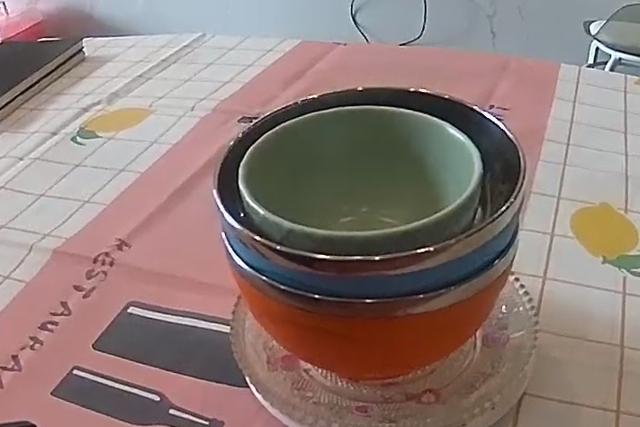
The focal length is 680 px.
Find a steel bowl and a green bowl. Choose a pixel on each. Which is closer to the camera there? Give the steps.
Steel bowl: pixel (501, 188), depth ~ 26.2 cm
Green bowl: pixel (352, 180), depth ~ 30.5 cm
Comparison: 26.2 < 30.5
Answer: steel bowl
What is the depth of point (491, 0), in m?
1.673
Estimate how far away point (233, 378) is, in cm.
33.9
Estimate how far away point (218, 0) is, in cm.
184.3
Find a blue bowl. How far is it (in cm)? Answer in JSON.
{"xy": [382, 286], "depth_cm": 24.2}
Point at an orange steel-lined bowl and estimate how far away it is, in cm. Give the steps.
Pixel: (352, 347)
Edge pixels: (256, 321), (482, 325)
Size in the image = sqrt((482 - 256)**2 + (325 - 321)**2) = 226 px
Physical size ~ 9.3 cm
Depth = focal length * physical size / size in the image = 680 * 9.3 / 226 = 28.0 cm
